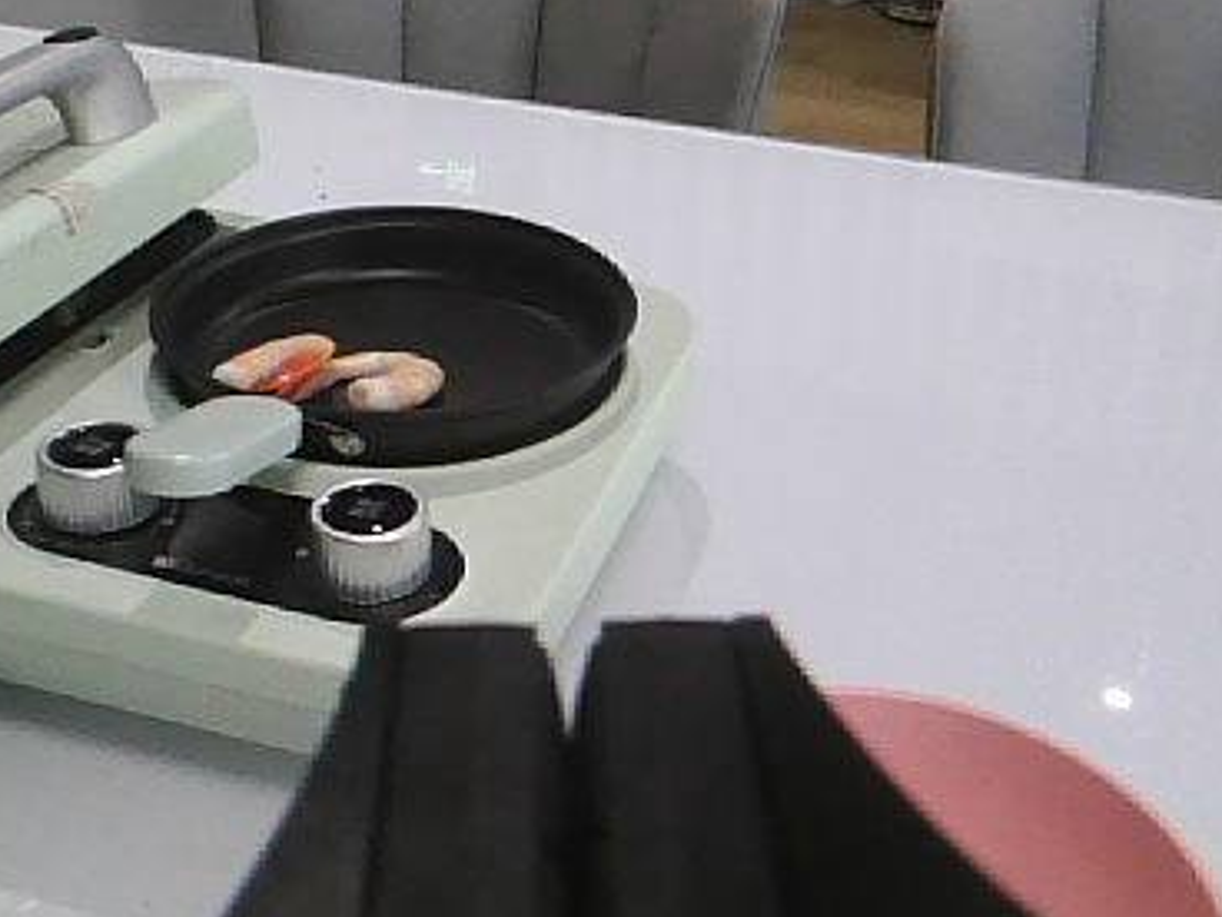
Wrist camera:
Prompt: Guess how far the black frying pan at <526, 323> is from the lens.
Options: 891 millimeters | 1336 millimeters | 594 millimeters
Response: 594 millimeters

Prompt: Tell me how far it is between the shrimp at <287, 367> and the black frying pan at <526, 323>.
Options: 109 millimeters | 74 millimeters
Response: 109 millimeters

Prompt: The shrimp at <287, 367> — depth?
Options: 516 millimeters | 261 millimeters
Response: 516 millimeters

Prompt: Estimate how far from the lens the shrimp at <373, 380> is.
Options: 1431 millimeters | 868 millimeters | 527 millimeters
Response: 527 millimeters

